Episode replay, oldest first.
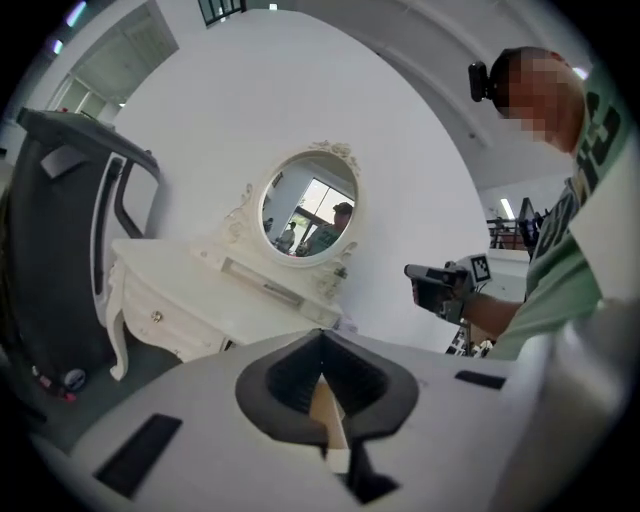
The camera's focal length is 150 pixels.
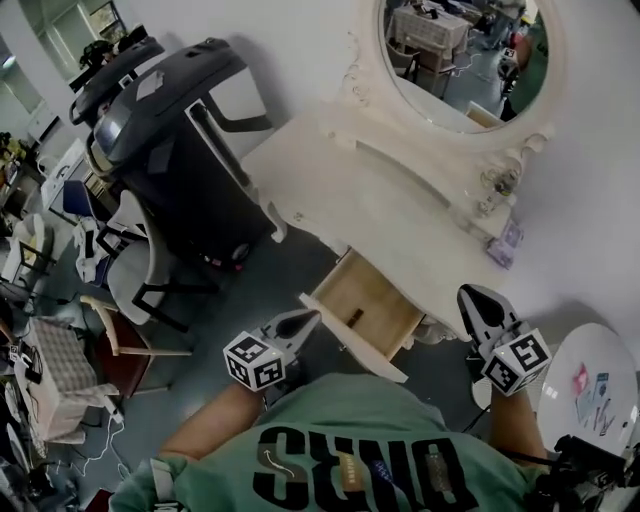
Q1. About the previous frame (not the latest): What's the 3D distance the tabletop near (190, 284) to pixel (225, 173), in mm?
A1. Roughly 588 millimetres in a straight line.

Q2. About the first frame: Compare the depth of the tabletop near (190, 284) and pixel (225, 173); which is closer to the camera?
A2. The tabletop near (190, 284), by the look of it.

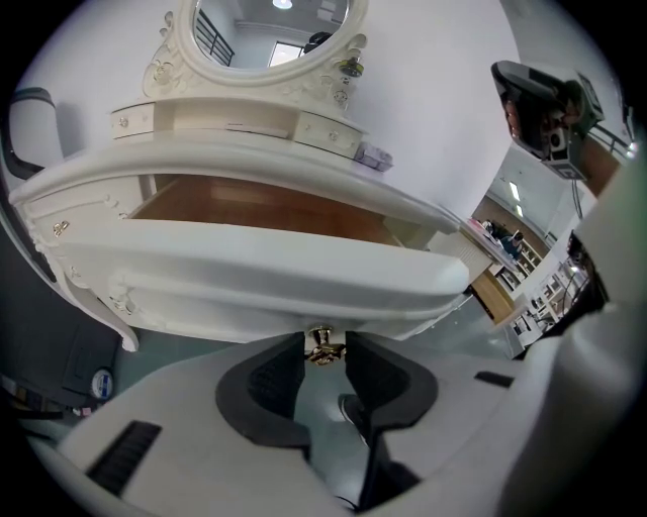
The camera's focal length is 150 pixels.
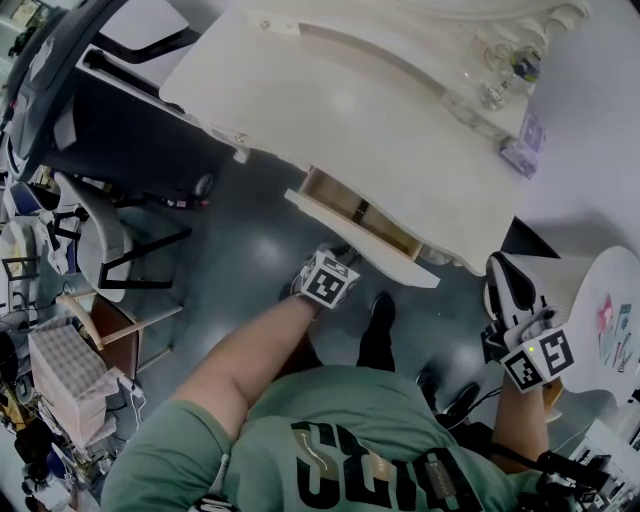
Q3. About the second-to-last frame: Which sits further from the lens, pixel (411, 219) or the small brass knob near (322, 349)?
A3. Pixel (411, 219) sits farther back.

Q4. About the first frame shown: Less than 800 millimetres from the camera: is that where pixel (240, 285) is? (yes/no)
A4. yes

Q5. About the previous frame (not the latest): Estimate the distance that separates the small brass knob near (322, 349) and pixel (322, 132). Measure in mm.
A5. 433 millimetres

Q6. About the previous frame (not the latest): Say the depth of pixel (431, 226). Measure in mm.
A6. It's 210 millimetres away.

